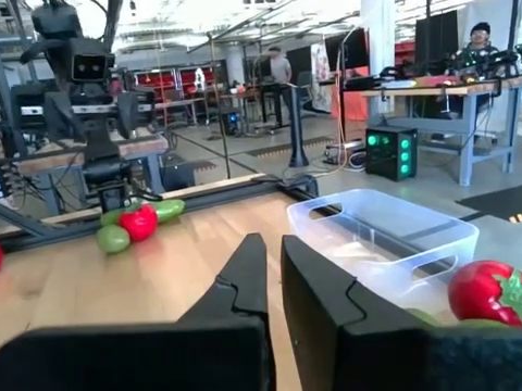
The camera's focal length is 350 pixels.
Please say whether the red tomato seen at (492, 291) lies to the right of the robot's hand.
(a) No (b) Yes
Answer:
b
Along the line the hand is pointing, how far ahead of the fingertips does the red tomato seen at (492, 291) lie?
(a) 16.0 cm (b) 8.9 cm (c) 2.8 cm (d) 5.0 cm
Answer:
a
